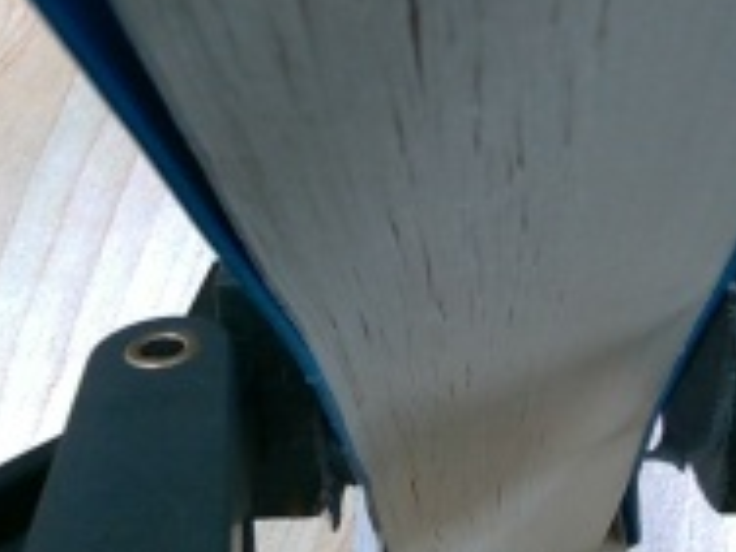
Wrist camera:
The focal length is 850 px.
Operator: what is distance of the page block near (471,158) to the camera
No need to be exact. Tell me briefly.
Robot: Roughly 6 centimetres from the viewpoint.
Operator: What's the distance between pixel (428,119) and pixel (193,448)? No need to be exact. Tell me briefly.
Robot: roughly 3 centimetres
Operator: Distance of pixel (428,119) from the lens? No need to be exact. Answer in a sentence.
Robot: I'd say 5 centimetres.
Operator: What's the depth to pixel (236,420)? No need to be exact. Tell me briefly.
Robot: About 7 centimetres.
